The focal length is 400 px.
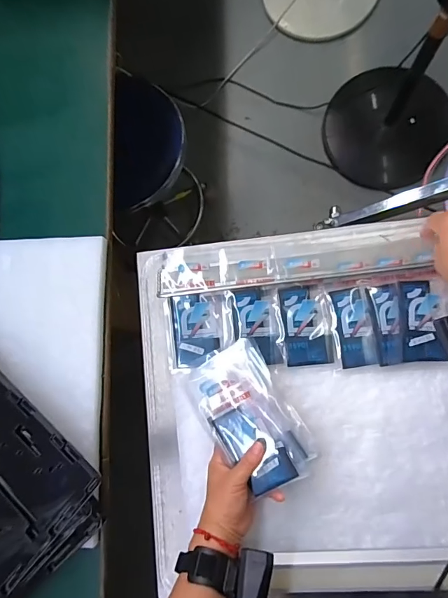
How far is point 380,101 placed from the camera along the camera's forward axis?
1.271 m

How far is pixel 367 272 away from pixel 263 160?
855 mm

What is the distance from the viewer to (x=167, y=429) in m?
0.560

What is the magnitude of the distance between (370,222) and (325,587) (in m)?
0.493

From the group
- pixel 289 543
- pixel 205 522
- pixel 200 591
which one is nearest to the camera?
pixel 200 591

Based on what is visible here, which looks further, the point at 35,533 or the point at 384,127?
the point at 384,127

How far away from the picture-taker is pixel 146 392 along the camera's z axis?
572 millimetres

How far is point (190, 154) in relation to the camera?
1.307m

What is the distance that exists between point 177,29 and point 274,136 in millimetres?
482

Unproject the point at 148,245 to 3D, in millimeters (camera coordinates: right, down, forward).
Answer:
(-233, -162, 1245)

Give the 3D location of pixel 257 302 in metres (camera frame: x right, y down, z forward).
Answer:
(0.044, 0.005, 0.546)

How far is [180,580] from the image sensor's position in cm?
42.1

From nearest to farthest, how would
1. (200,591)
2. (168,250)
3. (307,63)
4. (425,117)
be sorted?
(200,591), (168,250), (425,117), (307,63)

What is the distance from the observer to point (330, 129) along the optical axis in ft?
4.336

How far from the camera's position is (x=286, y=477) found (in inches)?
18.54

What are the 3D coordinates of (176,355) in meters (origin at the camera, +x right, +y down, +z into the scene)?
(-0.066, 0.078, 0.551)

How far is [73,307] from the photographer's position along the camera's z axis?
55.2cm

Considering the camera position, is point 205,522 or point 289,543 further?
point 289,543

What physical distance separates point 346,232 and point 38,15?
56.6 centimetres

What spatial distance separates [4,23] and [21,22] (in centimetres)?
3.0

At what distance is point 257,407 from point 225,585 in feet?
0.637

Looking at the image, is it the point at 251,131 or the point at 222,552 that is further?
the point at 251,131

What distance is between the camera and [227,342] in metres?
0.550
